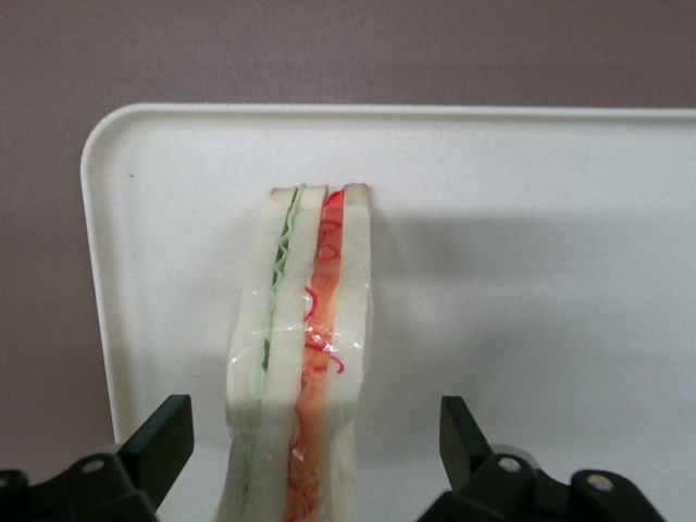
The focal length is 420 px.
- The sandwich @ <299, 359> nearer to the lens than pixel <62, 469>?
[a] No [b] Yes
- [b] Yes
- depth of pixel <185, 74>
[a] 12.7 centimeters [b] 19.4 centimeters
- [b] 19.4 centimeters
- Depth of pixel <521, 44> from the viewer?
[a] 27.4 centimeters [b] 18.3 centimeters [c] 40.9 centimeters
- [b] 18.3 centimeters
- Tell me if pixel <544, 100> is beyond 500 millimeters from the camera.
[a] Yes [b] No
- [b] No
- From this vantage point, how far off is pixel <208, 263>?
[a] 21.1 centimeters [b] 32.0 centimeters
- [a] 21.1 centimeters
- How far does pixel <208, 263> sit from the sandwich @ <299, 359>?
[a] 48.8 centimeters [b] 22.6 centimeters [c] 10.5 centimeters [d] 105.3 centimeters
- [c] 10.5 centimeters
